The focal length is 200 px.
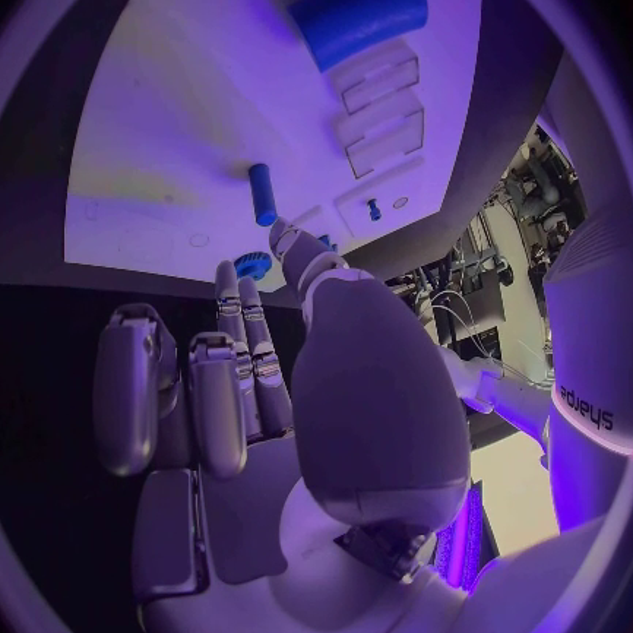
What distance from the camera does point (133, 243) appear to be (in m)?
0.144

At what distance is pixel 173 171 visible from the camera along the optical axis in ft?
0.349

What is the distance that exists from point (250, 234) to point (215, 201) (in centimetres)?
7.1

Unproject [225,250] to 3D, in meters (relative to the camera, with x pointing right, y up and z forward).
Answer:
(-0.115, 0.068, 0.231)

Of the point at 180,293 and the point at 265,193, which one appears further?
the point at 180,293

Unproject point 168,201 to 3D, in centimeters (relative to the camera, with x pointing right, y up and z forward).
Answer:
(-12.3, 8.0, 12.6)

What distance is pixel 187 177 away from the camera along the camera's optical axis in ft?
0.387

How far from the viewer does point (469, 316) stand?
4.332 feet

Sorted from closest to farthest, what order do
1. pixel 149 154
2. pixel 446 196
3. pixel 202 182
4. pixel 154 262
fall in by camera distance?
pixel 149 154, pixel 202 182, pixel 154 262, pixel 446 196

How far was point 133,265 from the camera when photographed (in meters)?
0.169

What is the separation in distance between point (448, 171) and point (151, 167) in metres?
0.320

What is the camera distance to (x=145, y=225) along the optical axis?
0.439ft

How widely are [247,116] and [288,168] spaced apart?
0.191ft

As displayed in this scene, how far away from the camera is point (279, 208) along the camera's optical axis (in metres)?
0.198

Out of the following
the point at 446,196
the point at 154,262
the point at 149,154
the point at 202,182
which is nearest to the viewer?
the point at 149,154

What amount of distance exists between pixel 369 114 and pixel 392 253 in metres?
0.391

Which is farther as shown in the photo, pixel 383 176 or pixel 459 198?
pixel 459 198

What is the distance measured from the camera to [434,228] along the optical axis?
39.2 centimetres

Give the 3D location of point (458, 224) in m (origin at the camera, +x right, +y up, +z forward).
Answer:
(0.350, 0.180, 0.398)

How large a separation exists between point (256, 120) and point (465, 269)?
69.56 inches

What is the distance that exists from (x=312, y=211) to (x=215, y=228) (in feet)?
0.363

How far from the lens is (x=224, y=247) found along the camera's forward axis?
0.224 m

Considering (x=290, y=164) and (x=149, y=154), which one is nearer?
(x=149, y=154)
